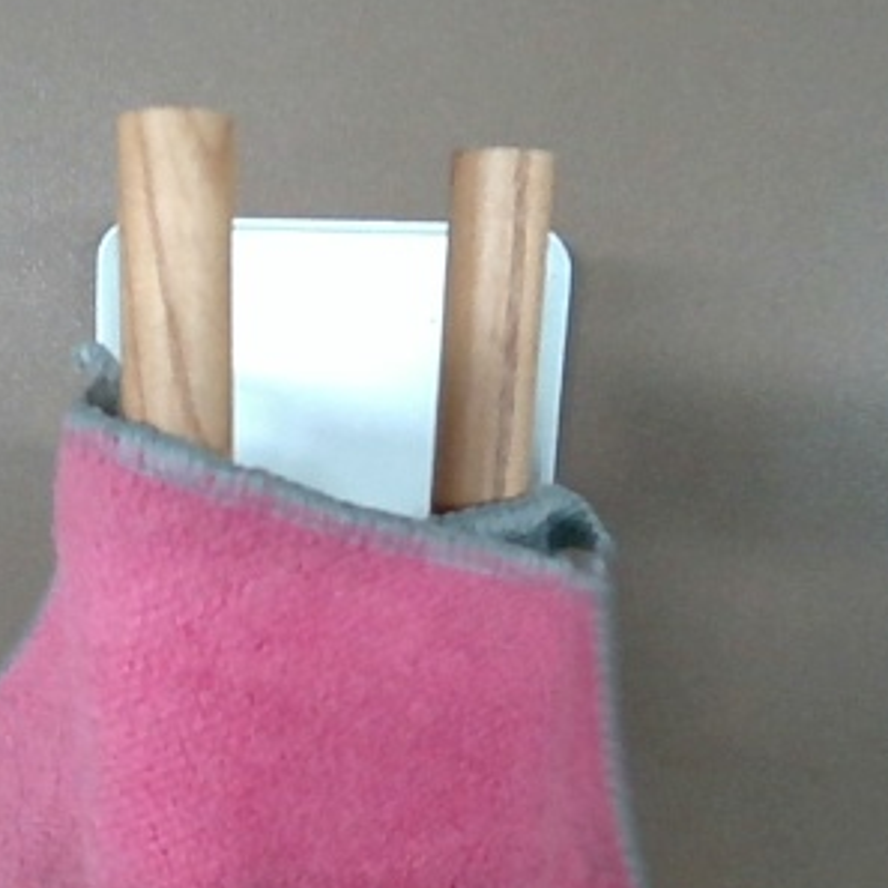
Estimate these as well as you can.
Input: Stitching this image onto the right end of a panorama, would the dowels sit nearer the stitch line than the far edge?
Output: yes
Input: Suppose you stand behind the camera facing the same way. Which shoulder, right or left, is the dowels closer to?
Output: left
